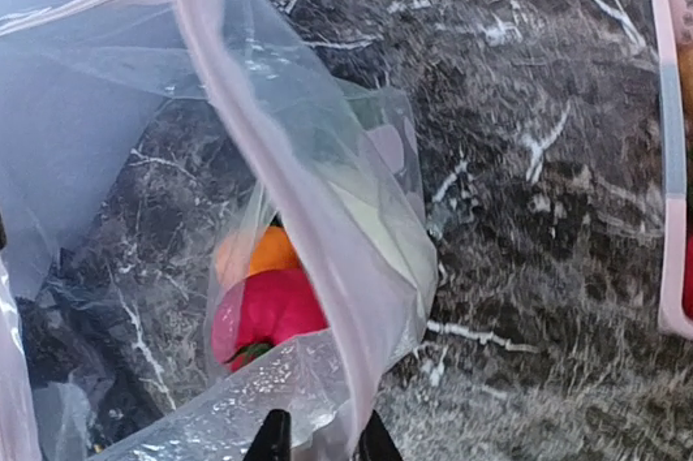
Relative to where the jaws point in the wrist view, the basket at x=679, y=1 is 4.5 in up.
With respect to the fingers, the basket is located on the right.
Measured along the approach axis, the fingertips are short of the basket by 6.7 in.
